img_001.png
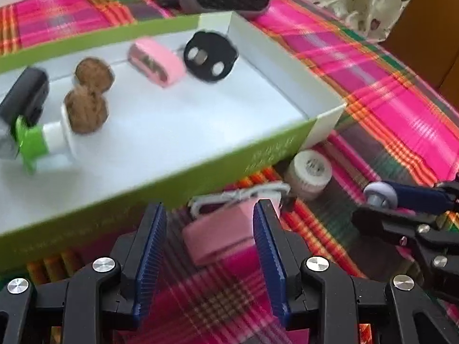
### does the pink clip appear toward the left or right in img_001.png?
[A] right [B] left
B

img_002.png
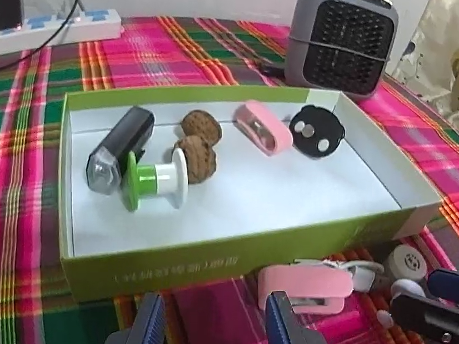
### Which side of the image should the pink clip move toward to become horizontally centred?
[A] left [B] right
A

